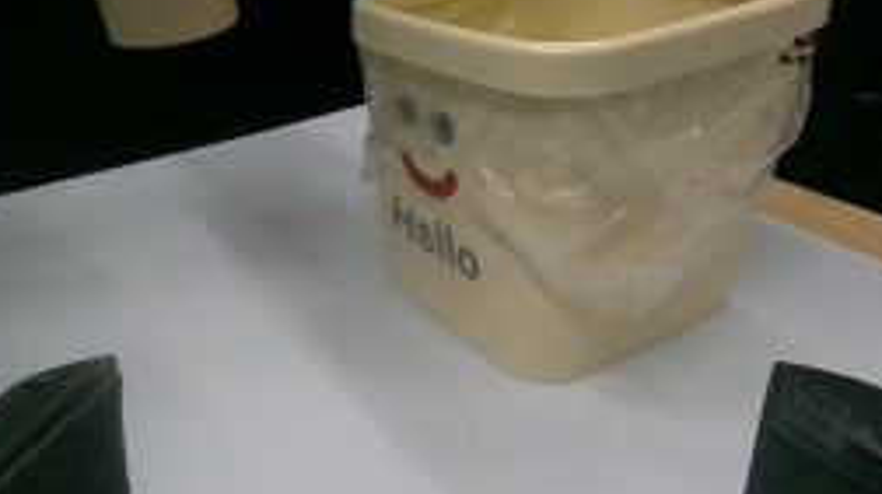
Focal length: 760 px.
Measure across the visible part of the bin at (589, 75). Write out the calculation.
Actual size ≈ 18.1 cm
Opposite edges: (369, 164), (775, 164)
Size in the image = 775 − 369 = 406 px
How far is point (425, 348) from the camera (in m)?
0.376
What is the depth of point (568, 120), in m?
0.273
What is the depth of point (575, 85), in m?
0.262
